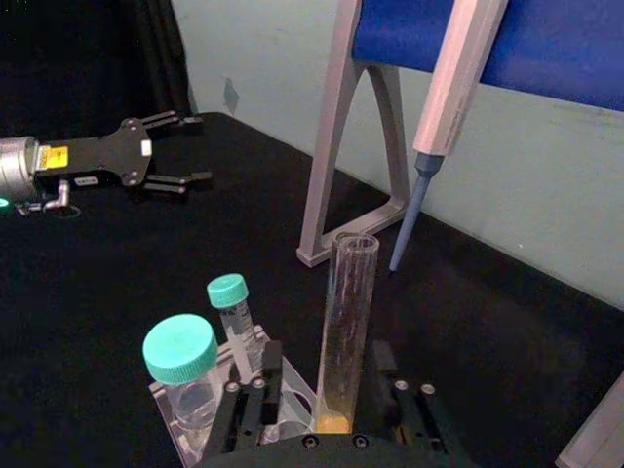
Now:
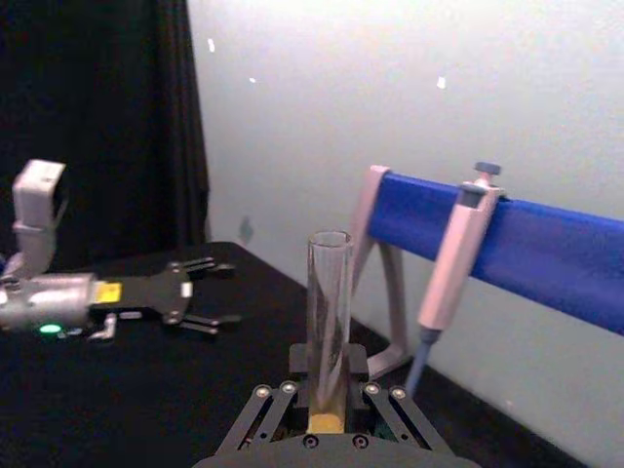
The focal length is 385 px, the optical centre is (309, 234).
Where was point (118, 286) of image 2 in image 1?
[66, 149]
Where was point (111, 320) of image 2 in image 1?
[63, 187]
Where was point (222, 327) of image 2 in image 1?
[191, 185]
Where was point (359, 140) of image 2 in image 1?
out of view
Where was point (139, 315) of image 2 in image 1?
[95, 180]
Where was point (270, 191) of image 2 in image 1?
[248, 41]
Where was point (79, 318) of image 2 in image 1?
[26, 188]
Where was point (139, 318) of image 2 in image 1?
[97, 183]
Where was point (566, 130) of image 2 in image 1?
out of view
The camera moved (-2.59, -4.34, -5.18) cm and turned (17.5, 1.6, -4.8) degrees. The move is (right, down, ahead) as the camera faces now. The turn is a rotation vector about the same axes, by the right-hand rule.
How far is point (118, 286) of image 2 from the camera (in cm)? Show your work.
In image 1: (66, 149)
Lens distortion: small
With the camera's turn undone = (66, 149) rotated by (-17.5, -1.6, 4.8) degrees = (61, 247)
Parallax in x = 61 - 118 = -57 px
Pixels from centre = 61 - 309 = -248 px
Depth = (focal length · move right - pixels from centre · move ahead) / parallax = (385 · (-2.59) - (-248) · (-5.18)) / (-57) = (-997.15 - 1284.64) / (-57) = -2281.79 / (-57) = 40.0 cm
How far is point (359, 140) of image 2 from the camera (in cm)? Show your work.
In image 1: out of view, so can't triangulate
Depth by eye ≈ 55.8 cm
